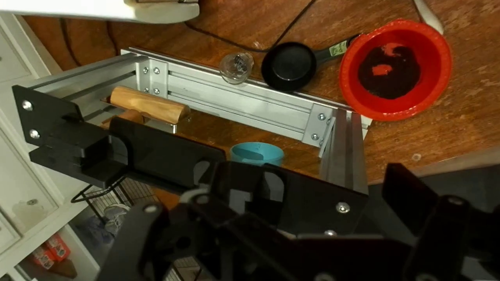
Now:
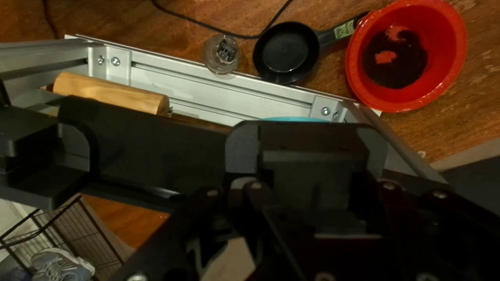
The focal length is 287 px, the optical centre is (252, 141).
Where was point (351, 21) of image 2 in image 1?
[345, 41]
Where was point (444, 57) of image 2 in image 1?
[432, 74]
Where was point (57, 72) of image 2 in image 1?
[113, 85]
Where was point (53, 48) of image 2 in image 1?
[111, 67]
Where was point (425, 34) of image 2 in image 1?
[418, 51]
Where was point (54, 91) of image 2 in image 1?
[111, 101]
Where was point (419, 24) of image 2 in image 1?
[412, 42]
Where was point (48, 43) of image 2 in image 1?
[107, 63]
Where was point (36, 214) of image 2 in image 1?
hidden
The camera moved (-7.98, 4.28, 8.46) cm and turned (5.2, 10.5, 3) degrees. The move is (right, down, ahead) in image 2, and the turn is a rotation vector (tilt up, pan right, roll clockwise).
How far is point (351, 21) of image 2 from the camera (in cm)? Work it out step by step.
Match in image 1: (345, 41)
Lens distortion: small
With the camera's turn undone = (345, 41) rotated by (-5.2, -10.5, -3) degrees = (284, 70)
Parallax in x = 284 - 351 = -67 px
Pixels from centre = 284 - 252 = 32 px
Depth = (focal length × move right - pixels from centre × move ahead) / parallax = (287 × (-7.98) - 32 × 8.46) / (-67) = (-2290.26 - 270.72) / (-67) = -2560.98 / (-67) = 38.2 cm
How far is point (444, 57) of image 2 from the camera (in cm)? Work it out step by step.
Match in image 1: (432, 74)
Lens distortion: small
With the camera's turn undone = (432, 74) rotated by (-5.2, -10.5, -3) degrees = (361, 99)
Parallax in x = 361 - 444 = -83 px
Pixels from centre = 361 - 252 = 109 px
Depth = (focal length × move right - pixels from centre × move ahead) / parallax = (287 × (-7.98) - 109 × 8.46) / (-83) = (-2290.26 - 922.14) / (-83) = -3212.4 / (-83) = 38.7 cm
